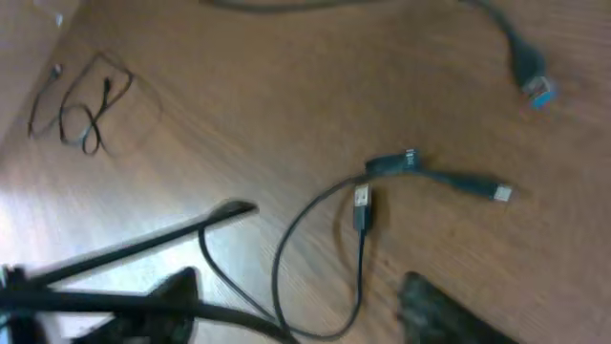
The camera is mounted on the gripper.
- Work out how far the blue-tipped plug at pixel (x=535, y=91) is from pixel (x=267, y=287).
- ~22.0 centimetres.
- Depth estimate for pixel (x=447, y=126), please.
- ~20.1 centimetres.
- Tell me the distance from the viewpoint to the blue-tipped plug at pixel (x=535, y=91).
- ~18.0 centimetres.
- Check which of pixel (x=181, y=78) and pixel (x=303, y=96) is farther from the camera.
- Pixel (x=181, y=78).
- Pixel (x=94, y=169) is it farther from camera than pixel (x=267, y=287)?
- Yes.
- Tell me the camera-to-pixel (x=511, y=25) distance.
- ~19.7 centimetres.
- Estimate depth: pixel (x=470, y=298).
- ~17.1 centimetres.
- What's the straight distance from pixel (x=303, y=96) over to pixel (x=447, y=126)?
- ~12.1 centimetres.
